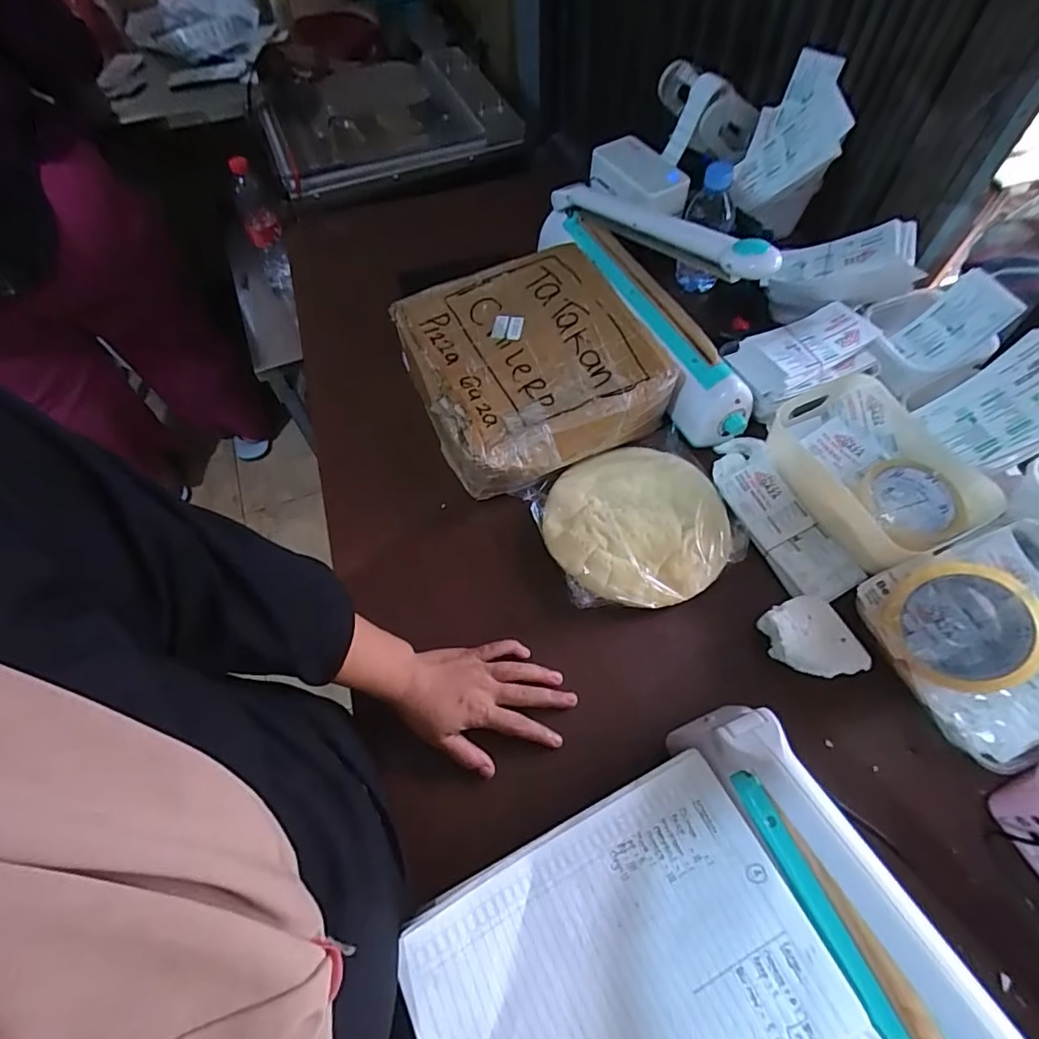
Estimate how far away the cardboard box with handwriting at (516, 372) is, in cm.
65.0
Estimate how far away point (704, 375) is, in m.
0.61
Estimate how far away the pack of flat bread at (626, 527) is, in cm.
59.5
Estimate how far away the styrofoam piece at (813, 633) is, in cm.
51.9
